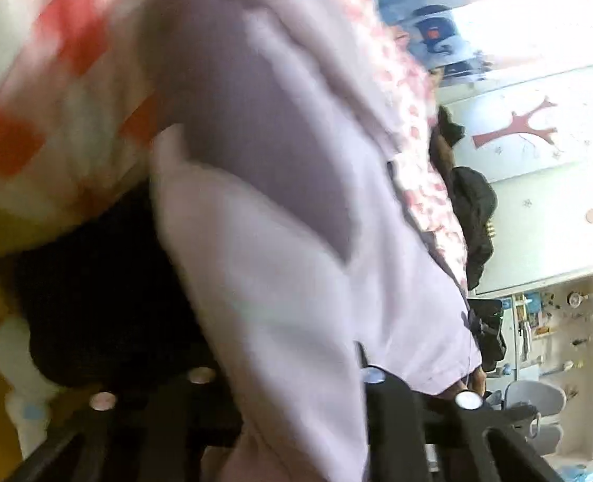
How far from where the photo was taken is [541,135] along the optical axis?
1542 millimetres

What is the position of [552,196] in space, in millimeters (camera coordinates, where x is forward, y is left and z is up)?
(1466, -1513, 246)

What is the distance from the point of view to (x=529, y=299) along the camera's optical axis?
1.601 m

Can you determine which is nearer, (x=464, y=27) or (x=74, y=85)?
(x=74, y=85)

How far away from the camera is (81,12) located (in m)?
0.114

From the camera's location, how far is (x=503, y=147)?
169.6cm

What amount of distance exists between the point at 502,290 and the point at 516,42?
1391 millimetres

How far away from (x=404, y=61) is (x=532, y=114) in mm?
1077

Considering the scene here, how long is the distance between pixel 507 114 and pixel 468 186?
843 mm

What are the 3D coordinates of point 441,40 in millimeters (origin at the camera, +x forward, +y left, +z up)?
(1387, -798, 1064)

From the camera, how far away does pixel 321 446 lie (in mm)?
57

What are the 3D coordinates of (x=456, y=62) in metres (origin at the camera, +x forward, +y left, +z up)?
(1.475, -0.914, 0.990)

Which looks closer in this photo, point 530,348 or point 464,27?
point 464,27

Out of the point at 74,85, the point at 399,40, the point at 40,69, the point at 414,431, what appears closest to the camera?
the point at 414,431

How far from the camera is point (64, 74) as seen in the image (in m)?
0.127

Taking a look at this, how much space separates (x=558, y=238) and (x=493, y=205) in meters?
0.461

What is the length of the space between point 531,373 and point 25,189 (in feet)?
8.099

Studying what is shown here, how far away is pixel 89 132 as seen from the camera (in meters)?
0.166

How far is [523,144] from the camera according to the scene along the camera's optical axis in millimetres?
1614

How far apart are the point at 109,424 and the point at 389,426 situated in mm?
65

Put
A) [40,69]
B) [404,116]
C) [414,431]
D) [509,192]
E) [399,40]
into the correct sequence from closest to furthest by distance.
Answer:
1. [414,431]
2. [40,69]
3. [404,116]
4. [399,40]
5. [509,192]

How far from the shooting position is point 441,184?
4.229 ft

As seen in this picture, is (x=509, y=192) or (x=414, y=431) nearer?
(x=414, y=431)
